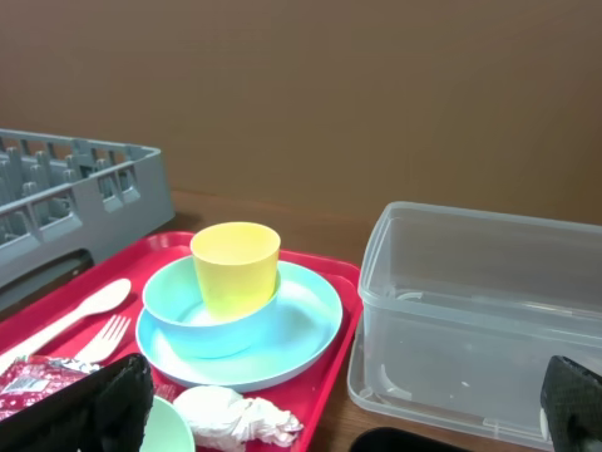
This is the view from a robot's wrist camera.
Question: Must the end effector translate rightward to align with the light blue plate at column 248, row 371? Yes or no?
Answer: No

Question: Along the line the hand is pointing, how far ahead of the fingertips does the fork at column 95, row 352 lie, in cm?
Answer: 19.2 centimeters

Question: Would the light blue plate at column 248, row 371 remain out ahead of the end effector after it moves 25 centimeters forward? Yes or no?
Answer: No

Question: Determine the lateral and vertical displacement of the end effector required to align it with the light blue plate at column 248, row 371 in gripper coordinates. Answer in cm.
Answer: 8.2 centimeters to the left, then 17.7 centimeters down

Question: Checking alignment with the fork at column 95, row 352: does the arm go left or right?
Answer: Left

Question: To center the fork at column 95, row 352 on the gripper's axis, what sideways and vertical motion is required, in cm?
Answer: 21.3 centimeters to the left, then 16.8 centimeters down

